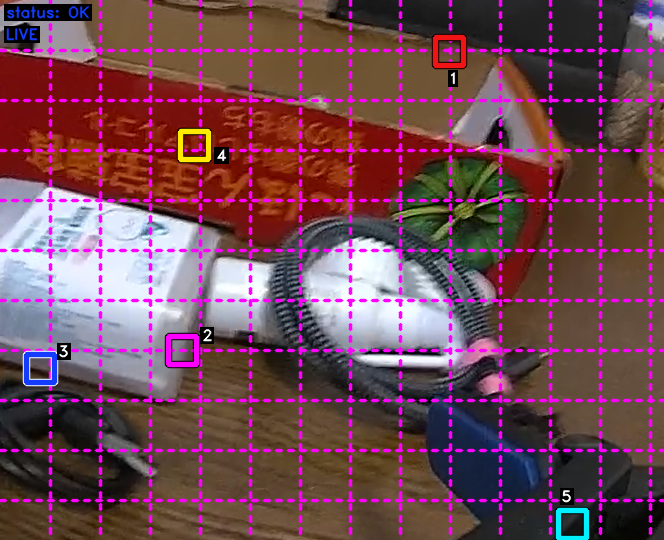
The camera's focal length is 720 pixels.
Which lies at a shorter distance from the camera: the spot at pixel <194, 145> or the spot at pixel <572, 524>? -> The spot at pixel <572, 524>.
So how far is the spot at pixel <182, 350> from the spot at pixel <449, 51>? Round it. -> 35 cm.
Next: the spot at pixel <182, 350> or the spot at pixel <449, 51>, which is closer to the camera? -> The spot at pixel <182, 350>.
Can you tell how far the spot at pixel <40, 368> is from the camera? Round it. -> 21 cm.
